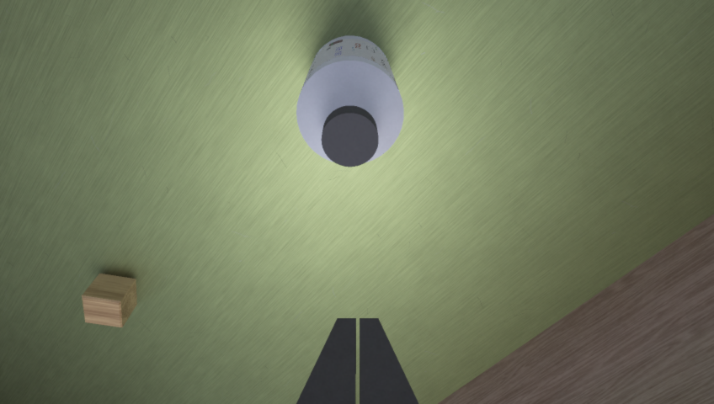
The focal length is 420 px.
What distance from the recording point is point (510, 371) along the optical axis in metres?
0.621

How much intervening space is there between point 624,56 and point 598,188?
118 mm

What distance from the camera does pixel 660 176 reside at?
1.262ft

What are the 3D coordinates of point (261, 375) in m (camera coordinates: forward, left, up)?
(0.513, 0.116, -0.212)

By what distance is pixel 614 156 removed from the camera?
374 millimetres

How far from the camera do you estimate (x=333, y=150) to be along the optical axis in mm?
223

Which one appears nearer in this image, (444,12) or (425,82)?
(444,12)

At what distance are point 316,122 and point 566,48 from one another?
22.0 centimetres

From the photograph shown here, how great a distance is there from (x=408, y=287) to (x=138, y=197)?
0.917 feet

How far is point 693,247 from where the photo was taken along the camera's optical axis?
1.695 feet

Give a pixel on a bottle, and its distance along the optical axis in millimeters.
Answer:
(349,103), 228 millimeters

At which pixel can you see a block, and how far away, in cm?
(109, 300), 40.5 cm

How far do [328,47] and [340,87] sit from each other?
0.262ft

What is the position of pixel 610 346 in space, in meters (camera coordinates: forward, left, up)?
(0.527, -0.316, -0.181)

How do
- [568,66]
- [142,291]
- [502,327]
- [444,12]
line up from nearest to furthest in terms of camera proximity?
[444,12]
[568,66]
[142,291]
[502,327]

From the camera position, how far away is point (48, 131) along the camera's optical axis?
0.357m

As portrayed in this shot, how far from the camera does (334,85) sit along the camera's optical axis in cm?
23.5

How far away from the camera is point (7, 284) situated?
0.439 metres

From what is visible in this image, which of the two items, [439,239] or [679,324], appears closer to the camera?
[439,239]
